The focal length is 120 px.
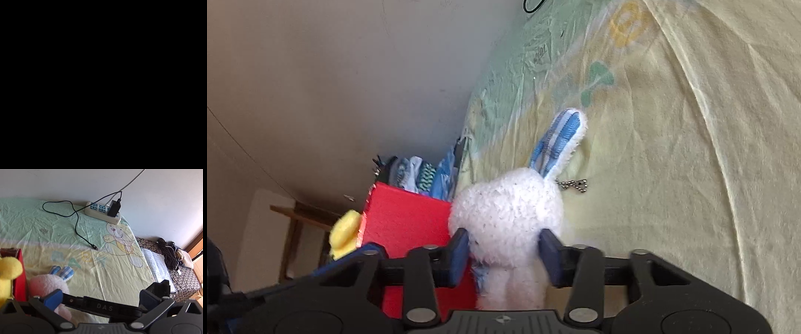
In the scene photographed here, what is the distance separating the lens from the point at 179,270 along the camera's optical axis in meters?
0.803

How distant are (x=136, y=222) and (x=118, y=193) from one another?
0.807ft

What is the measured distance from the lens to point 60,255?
31.8 cm

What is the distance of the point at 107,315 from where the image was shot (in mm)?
140

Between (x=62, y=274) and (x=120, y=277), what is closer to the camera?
(x=62, y=274)

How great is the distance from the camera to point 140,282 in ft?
1.212

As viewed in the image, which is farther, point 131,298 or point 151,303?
point 131,298

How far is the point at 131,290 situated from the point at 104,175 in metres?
0.476

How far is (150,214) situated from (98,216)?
1.189 ft

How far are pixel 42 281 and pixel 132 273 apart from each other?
0.921 ft

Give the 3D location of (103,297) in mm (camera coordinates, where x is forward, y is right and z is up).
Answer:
(285, 6, -114)

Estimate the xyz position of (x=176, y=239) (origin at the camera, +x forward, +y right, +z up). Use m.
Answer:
(0.941, 0.676, 0.118)

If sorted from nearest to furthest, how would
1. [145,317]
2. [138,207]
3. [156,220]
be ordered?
[145,317]
[138,207]
[156,220]

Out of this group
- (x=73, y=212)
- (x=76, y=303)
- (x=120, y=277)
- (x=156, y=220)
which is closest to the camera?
(x=76, y=303)

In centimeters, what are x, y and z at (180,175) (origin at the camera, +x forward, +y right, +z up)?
(47.6, 44.3, 45.2)

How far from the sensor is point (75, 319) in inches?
8.69

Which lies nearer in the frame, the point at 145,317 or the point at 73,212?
the point at 145,317

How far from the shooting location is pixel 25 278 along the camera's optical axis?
0.610 ft

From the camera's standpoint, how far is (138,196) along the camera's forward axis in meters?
0.575

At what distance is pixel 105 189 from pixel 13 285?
0.539 meters

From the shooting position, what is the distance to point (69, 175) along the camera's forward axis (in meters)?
0.425

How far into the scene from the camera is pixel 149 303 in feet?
0.357

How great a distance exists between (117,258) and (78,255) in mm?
135
